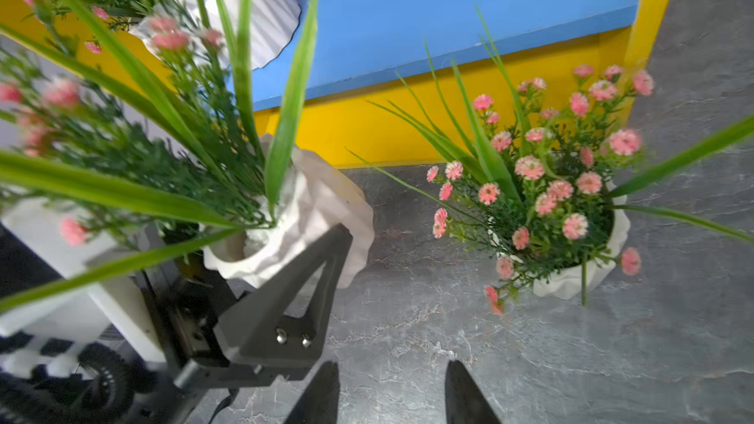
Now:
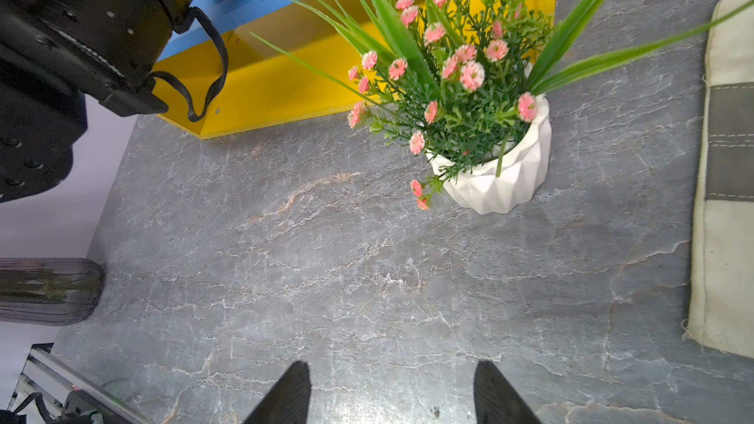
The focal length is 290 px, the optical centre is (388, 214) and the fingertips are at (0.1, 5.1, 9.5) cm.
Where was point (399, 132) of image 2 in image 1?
[478, 239]
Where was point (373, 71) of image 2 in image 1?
[458, 185]
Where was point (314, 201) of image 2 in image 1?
[363, 254]
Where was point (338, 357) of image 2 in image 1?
[384, 422]
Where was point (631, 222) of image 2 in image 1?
[707, 331]
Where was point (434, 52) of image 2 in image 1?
[526, 182]
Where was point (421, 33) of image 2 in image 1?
[513, 161]
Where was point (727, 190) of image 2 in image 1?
out of view
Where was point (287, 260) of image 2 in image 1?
[334, 310]
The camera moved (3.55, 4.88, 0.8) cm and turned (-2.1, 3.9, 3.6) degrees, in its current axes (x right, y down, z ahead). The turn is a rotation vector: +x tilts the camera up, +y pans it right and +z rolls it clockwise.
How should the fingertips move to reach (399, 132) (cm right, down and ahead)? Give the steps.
Match in image 1: (478, 239)
Lens distortion: small
With the camera's turn undone = (478, 239) rotated by (2.1, -3.9, -3.6) degrees = (458, 223)
Disparity in y = 223 − 132 = 91 px
Pixels from centre = 223 − 214 = 9 px
Depth = (focal length × move down − pixels from centre × move ahead) ÷ disparity = (290 × 4.88 − 9 × 0.8) ÷ 91 = (1415.2 − 7.2) ÷ 91 = 1408 ÷ 91 = 15.5 cm
Right of the camera ≈ 0.5 cm
Down from the camera ≈ -4.1 cm
Offset = (right, down, depth) − fingertips = (0.5, -4.1, 15.5) − (0.1, 5.1, 9.5) = (0.4, -9.2, 6.0) cm
Between the fingers? no
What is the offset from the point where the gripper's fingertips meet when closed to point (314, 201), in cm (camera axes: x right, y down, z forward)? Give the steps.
Match in image 1: (363, 254)
Lens distortion: small, but non-square pixels can throw off triangulation
Estimated depth ≈ 33.8 cm
Right of the camera = (x − centre x) × depth ÷ focal length = (314 − 388) × 33.8 ÷ 290 = -8.6 cm
Down from the camera = (y − centre y) × depth ÷ focal length = (201 − 214) × 33.8 ÷ 290 = -1.5 cm
Offset = (right, down, depth) − fingertips = (-8.6, -1.5, 33.8) − (0.1, 5.1, 9.5) = (-8.7, -6.6, 24.3) cm
Between the fingers? no
